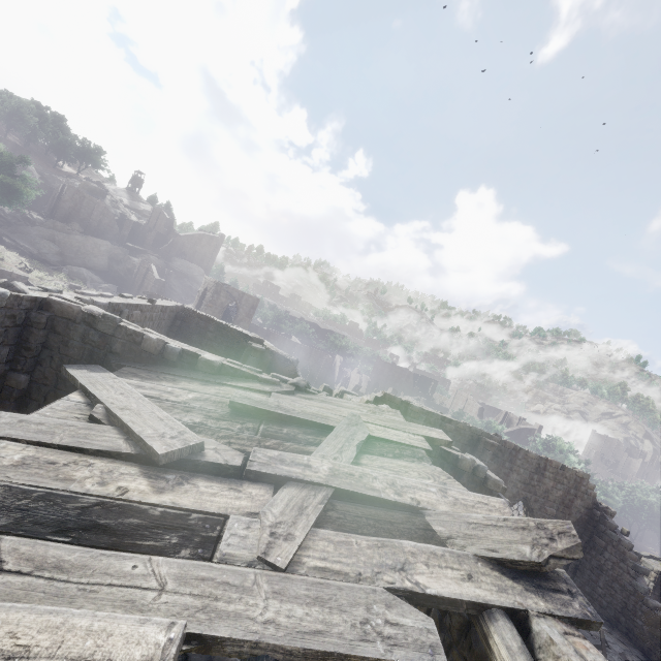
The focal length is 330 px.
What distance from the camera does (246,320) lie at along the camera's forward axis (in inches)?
1682

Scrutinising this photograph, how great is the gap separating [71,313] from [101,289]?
5397 centimetres

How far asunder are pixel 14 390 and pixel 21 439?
4.29m

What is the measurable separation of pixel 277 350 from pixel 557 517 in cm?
2070

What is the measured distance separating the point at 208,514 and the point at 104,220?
251ft

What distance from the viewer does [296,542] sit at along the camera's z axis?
3.78 m

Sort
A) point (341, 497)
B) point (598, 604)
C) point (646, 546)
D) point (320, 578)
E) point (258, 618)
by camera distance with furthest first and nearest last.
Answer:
point (646, 546), point (598, 604), point (341, 497), point (320, 578), point (258, 618)

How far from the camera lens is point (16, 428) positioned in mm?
4719

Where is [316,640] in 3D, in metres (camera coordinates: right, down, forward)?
(-0.12, 2.68, 2.86)

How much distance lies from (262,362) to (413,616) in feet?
50.1

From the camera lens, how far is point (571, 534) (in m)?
4.33

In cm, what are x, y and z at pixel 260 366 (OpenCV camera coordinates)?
(-375, 192, 1778)

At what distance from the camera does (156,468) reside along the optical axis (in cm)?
455

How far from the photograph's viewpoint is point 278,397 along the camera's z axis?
789 cm

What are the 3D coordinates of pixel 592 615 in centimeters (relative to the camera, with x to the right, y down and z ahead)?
(304, 331, 384)

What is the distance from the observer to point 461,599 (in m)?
3.64

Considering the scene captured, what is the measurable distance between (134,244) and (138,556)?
273 feet

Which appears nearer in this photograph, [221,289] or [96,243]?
[221,289]

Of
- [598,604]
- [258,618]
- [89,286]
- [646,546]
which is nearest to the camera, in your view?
[258,618]

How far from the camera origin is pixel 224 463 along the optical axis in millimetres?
4719

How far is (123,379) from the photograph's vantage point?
7.12 metres

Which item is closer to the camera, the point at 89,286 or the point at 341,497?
the point at 341,497

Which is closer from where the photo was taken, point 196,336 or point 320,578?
point 320,578
